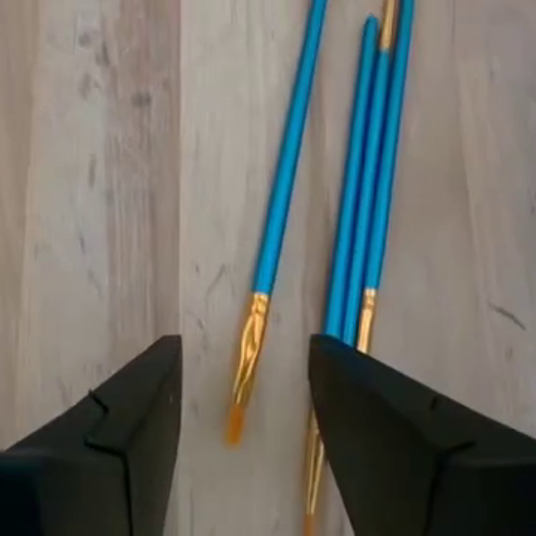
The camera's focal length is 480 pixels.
To line the gripper up with the loose brushes @ (344, 209), it should move 3 centimetres to the right and 2 centimetres up.
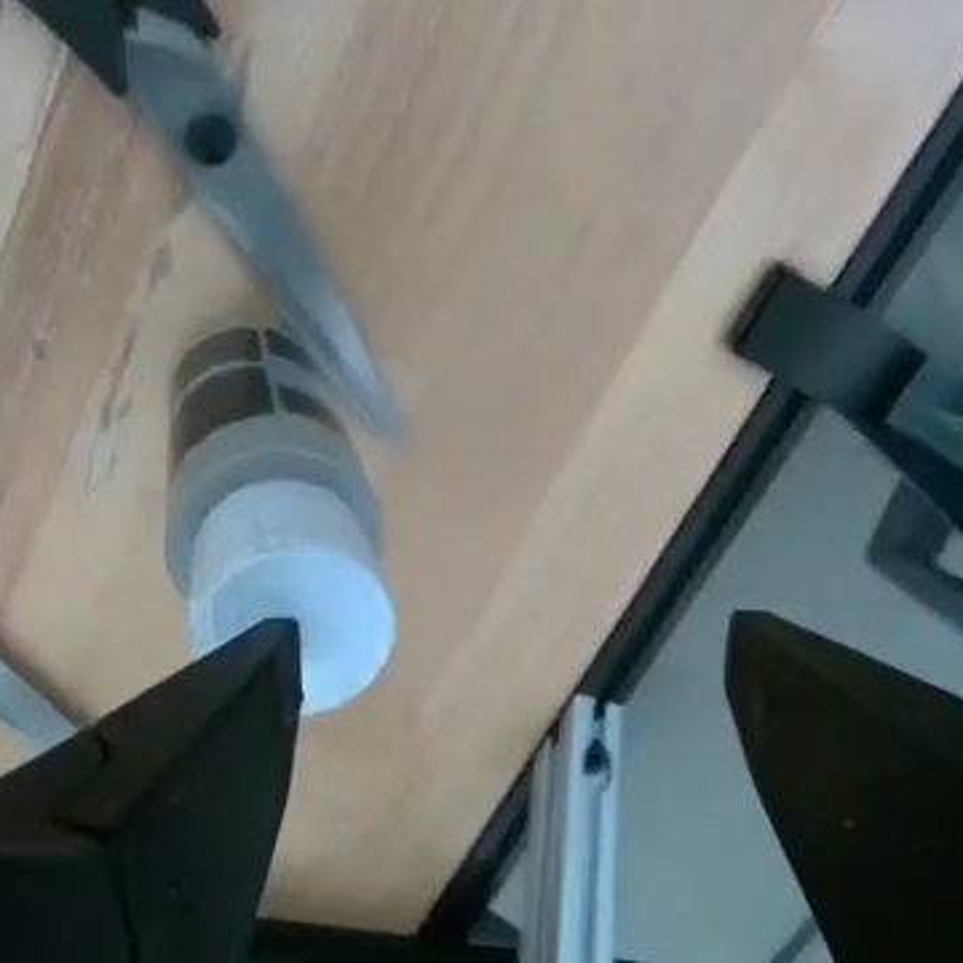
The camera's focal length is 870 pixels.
To line the gripper up with the white-capped bottle @ (276, 509), it should move 3 centimetres to the left and 1 centimetre up.
